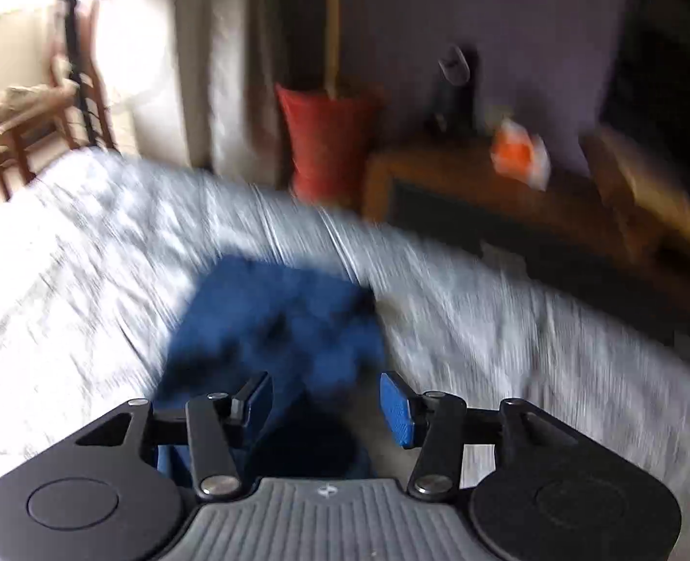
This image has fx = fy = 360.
Give the depth of point [439, 171] relative to the camera.
A) 0.98 m B) 0.37 m C) 0.60 m D) 1.59 m
Answer: C
hey which is further back, point [43, 295] or point [583, 257]
A) point [583, 257] B) point [43, 295]
Answer: A
From where this photo was taken, how far away is point [136, 439]?
A) 0.04 m B) 0.06 m
Answer: B
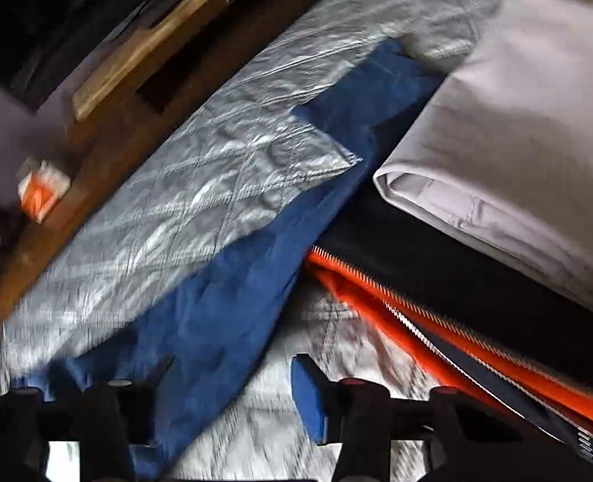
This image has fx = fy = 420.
Give the depth of point [96, 274] relative to the camera.
A) 0.30 m B) 0.15 m
Answer: A
hey which is further back, point [505, 84] or point [249, 184]
A) point [505, 84] B) point [249, 184]
Answer: B
From where this photo was taken, how far away is point [142, 262]?
A) 0.27 m B) 0.57 m C) 0.19 m D) 0.39 m
Answer: A
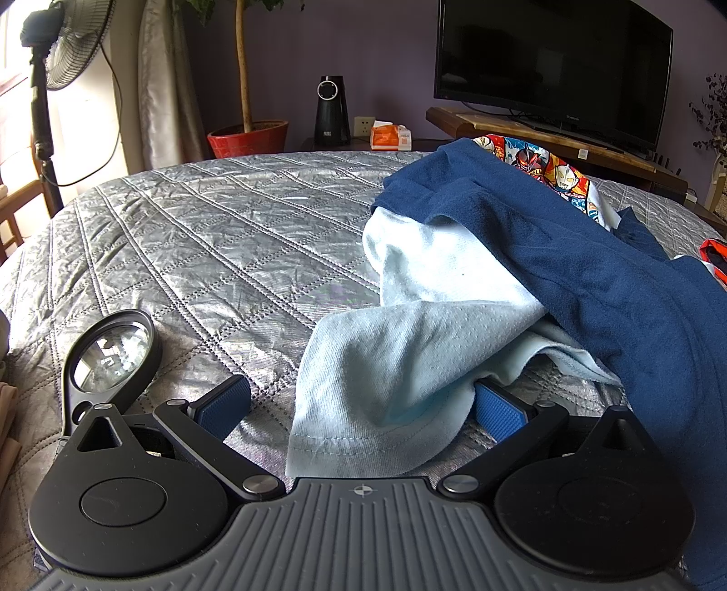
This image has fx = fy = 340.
Give the depth of point [384, 149] relative to the camera.
A) 1.03 m B) 0.70 m
Answer: A
hey which is further back, point [309, 29] or point [266, 273]
A) point [266, 273] B) point [309, 29]
Answer: B
From where this photo was taken, how far away is point [284, 205]?
A) 0.49 m B) 0.33 m C) 0.73 m
Answer: B
